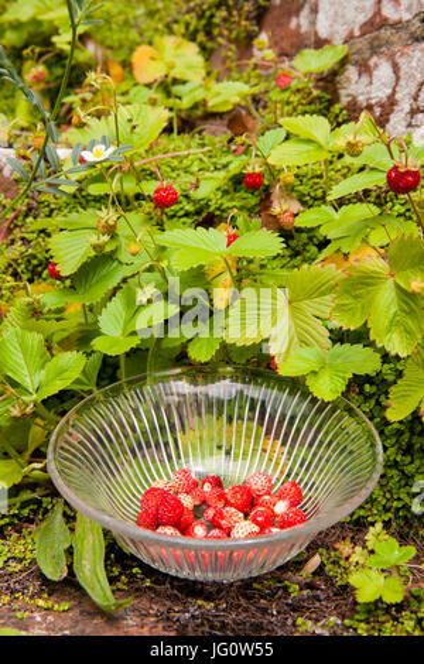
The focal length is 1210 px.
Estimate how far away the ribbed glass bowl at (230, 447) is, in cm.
60.2
